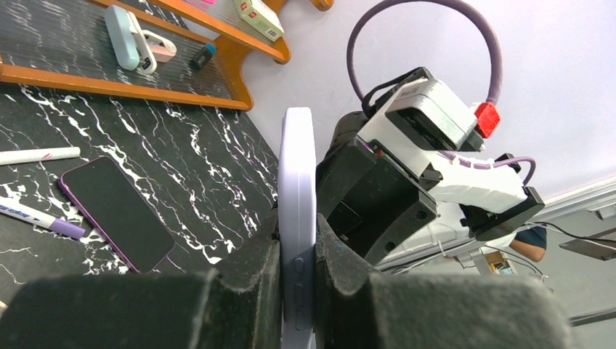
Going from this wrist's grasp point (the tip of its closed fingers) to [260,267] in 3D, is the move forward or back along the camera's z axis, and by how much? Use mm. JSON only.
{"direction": "back", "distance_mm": 70}

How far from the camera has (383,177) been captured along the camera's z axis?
0.745ft

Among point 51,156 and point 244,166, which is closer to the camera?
point 51,156

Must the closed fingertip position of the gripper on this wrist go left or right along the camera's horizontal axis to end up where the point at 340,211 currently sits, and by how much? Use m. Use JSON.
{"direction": "right", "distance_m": 0.032}

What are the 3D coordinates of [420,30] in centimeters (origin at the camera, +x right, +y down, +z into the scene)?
(24.7, -30.6, 64.8)

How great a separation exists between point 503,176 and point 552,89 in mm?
358

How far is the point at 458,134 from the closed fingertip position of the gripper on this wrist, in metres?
0.112

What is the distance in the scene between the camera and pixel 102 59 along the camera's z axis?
456mm

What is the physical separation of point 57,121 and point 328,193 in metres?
0.351

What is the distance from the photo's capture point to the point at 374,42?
67.7 centimetres

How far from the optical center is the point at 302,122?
0.386ft

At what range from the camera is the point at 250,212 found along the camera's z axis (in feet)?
2.001

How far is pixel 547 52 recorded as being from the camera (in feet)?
2.005

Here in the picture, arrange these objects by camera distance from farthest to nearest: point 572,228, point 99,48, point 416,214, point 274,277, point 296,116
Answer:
point 572,228
point 99,48
point 416,214
point 296,116
point 274,277

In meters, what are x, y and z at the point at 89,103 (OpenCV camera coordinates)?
(-0.284, -0.099, 0.415)

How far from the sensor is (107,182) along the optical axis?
378mm

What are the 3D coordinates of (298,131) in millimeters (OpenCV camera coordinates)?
(-1, -16, 113)

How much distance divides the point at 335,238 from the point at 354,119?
22.5 cm

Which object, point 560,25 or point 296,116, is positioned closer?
point 296,116

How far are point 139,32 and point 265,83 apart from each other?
0.319 metres

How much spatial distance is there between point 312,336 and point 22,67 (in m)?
0.423

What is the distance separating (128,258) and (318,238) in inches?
13.38

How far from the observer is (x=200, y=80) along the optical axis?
2.123 feet

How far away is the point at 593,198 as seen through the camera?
27.41 inches

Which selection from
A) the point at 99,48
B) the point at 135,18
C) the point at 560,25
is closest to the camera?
the point at 99,48

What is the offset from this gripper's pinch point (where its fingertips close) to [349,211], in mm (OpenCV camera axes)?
(39, 9, 99)
